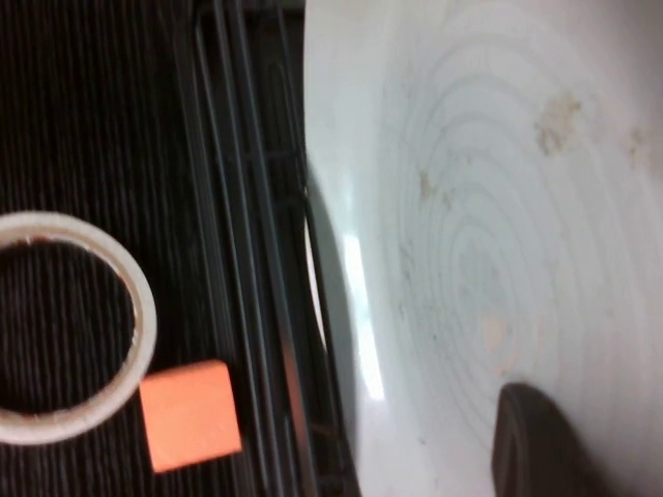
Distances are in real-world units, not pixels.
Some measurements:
how far away is the point at (162, 192) from the point at (68, 156)
0.043 m
If I'm looking through this camera, how far away is the point at (42, 147)?
0.282 m
Distance between the point at (234, 126) and the point at (256, 419) please
0.133 m
Tell me how far into the scene the point at (256, 419) sits, measured from the camera.
0.278 m
Which has more distance from the camera: the point at (531, 476) or the point at (234, 126)?
the point at (234, 126)
What's the depth of the point at (161, 364) in this frame?
0.288 m
Roughly how far is the point at (42, 147) from the point at (161, 364) in the actual scene?
0.111 m
